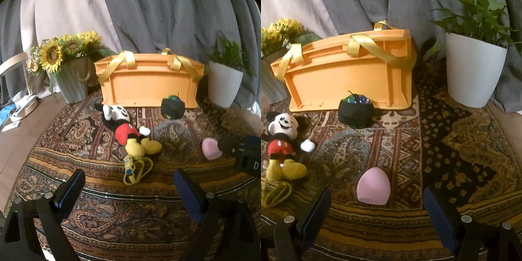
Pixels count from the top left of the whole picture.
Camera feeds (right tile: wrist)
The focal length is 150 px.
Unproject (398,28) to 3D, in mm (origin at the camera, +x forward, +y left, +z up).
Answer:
(347, -27, 276)

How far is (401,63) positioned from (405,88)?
0.205 ft

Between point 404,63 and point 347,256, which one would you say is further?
point 404,63

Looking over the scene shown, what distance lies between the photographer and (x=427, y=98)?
34.2cm

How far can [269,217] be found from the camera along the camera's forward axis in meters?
0.143

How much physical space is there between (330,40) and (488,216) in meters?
0.518

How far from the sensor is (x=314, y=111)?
321 millimetres

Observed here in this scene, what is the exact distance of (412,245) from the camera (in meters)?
0.131

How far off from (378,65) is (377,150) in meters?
0.143

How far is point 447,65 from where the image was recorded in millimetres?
319

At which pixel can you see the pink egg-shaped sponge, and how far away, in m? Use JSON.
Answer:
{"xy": [373, 186], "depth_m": 0.157}

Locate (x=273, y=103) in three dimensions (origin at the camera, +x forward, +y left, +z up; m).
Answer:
(0.401, 0.390, 0.104)

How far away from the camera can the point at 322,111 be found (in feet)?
1.040

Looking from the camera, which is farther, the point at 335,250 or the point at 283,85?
the point at 283,85

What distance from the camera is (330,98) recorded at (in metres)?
0.308

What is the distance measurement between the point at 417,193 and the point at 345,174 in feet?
0.340

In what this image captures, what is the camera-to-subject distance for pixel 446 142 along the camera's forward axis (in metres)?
0.242

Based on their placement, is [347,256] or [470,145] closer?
[347,256]
